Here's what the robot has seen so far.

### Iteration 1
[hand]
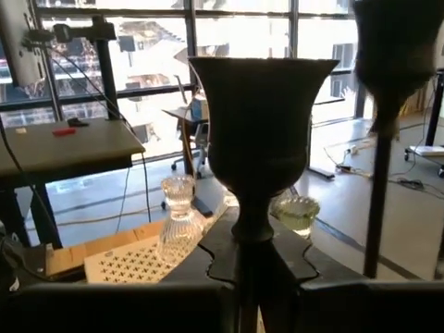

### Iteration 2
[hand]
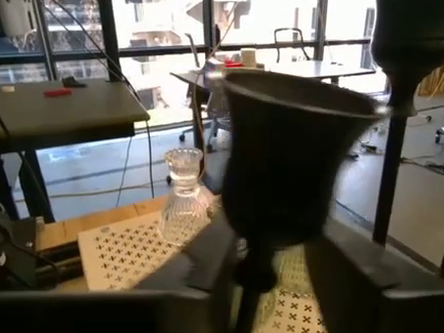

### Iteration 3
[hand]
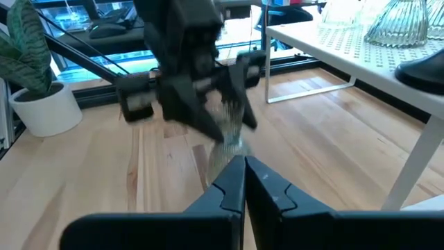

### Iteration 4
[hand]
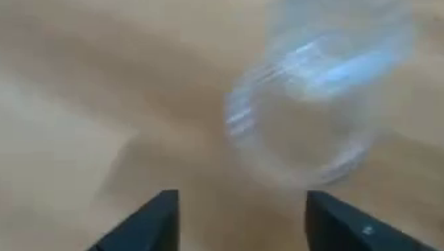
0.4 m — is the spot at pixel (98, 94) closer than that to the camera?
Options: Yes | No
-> Yes
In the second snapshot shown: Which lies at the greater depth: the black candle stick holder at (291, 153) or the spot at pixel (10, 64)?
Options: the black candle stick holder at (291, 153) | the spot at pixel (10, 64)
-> the spot at pixel (10, 64)
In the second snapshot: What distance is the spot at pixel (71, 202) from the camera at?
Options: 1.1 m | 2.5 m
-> 2.5 m
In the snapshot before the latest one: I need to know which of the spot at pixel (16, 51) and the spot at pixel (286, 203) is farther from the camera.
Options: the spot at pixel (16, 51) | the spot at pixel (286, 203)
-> the spot at pixel (16, 51)
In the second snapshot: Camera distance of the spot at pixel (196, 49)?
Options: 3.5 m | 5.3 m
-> 3.5 m
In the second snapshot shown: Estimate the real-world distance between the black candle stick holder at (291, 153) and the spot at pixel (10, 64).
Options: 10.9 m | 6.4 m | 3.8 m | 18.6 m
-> 3.8 m
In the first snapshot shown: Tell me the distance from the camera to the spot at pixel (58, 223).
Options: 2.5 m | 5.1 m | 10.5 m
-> 2.5 m
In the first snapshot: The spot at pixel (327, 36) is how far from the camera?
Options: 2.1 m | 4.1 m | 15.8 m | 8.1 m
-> 4.1 m
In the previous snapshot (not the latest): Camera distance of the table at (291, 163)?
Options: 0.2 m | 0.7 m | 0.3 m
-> 0.3 m
